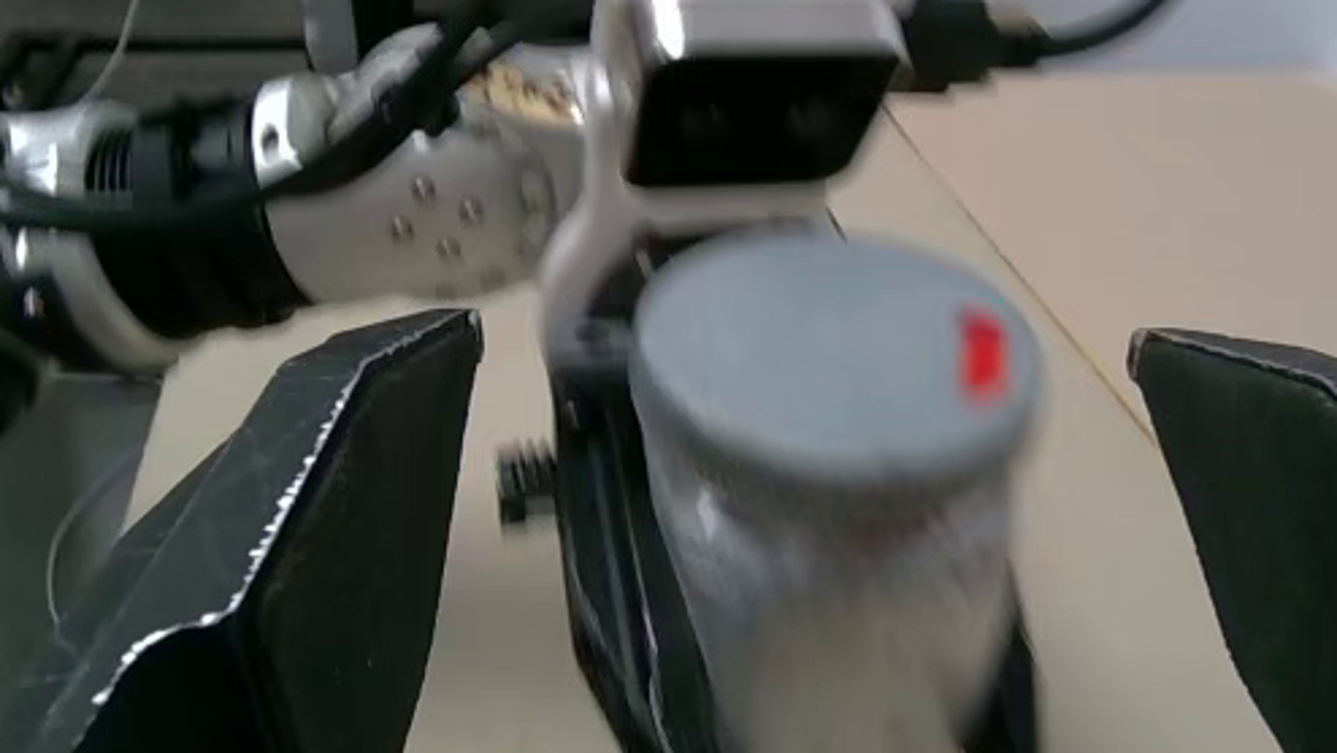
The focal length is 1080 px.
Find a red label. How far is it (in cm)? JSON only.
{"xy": [983, 334], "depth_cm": 12.2}
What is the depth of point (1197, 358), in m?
0.093
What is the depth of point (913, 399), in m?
0.113
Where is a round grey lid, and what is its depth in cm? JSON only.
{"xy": [807, 364], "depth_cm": 11.6}
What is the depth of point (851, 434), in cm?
10.8
